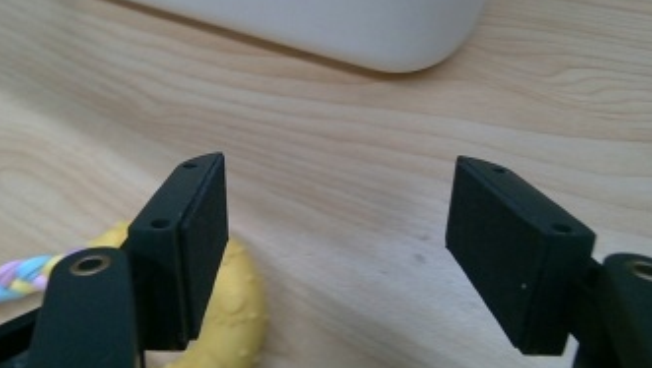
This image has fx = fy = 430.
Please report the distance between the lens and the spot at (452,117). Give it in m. Roughly 0.181 meters from the viewpoint.
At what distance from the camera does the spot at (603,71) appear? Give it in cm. Somewhere near 18.9 centimeters.
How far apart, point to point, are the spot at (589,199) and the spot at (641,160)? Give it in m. Somewhere around 0.029 meters.
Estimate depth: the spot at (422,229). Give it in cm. I'd say 15.7 centimeters.
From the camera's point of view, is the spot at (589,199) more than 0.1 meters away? yes
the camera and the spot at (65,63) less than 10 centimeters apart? no
